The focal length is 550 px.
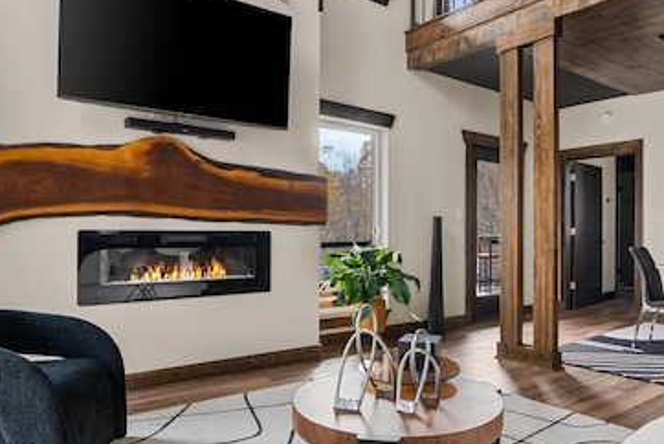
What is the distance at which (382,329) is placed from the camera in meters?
4.85

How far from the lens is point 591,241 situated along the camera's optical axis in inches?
286

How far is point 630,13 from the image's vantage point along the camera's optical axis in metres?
3.81

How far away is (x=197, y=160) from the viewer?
12.7ft

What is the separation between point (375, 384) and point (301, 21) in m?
3.15

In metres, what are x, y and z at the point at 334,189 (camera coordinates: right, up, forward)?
(0.05, 0.29, 5.10)

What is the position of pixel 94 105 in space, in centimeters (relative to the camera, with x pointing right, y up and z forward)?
(-143, 71, 352)

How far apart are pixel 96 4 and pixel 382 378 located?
275cm

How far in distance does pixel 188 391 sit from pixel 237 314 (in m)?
0.68

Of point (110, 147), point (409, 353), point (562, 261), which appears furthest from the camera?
point (562, 261)

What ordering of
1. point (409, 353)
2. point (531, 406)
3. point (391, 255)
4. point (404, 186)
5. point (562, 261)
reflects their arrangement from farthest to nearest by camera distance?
point (562, 261), point (404, 186), point (391, 255), point (531, 406), point (409, 353)

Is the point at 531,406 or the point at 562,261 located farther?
the point at 562,261

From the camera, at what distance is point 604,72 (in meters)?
5.29

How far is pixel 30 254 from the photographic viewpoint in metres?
3.32

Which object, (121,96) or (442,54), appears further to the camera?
(442,54)

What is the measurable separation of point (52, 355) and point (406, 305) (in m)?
3.05

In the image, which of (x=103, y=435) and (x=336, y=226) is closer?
(x=103, y=435)

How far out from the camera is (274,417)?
2.95 m

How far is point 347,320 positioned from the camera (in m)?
4.91

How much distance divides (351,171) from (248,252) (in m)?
1.50

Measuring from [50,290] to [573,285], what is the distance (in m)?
5.92

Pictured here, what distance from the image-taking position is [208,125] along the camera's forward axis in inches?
154

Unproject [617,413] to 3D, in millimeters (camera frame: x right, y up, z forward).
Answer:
(1601, -1074, 2879)
